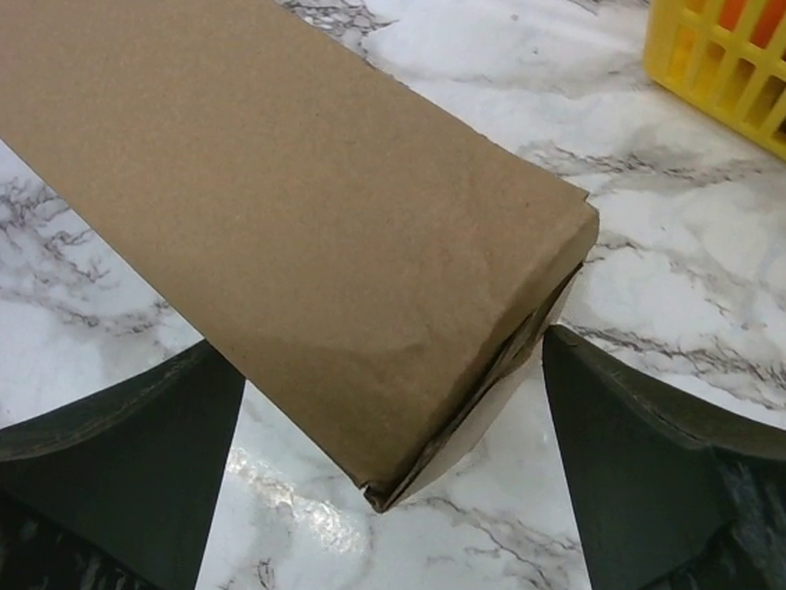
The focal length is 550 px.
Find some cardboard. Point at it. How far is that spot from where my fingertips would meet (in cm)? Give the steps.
Where the fingertips would meet: at (391, 341), depth ~ 14.9 cm
Cardboard: at (369, 258), depth ~ 11.8 cm
Ahead = object depth - fingertip depth = 11.8 - 14.9 = -3.1 cm
Right of the fingertips ~ -0.4 cm
Down from the fingertips ~ -2.2 cm
Straight-line distance = sqrt(ahead**2 + right**2 + down**2) = sqrt((-3.1)**2 + (-0.4)**2 + (-2.2)**2) = 3.8 cm
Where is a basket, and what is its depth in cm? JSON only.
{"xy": [751, 22], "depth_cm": 21.1}
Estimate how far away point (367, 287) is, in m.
0.116
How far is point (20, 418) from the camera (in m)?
0.307
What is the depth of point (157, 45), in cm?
14.2
